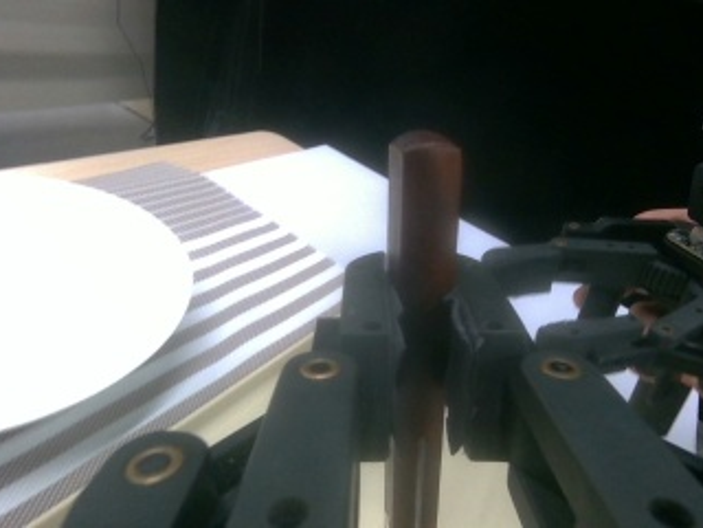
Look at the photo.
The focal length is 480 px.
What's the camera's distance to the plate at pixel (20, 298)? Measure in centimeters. 29.6 centimeters
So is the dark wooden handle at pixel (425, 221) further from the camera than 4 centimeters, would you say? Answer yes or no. Yes
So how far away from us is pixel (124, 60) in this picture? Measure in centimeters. 153.9 centimeters
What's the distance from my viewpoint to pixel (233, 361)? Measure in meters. 0.305 meters
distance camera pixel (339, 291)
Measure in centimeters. 39.3 centimeters
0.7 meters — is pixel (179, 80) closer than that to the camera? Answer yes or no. No
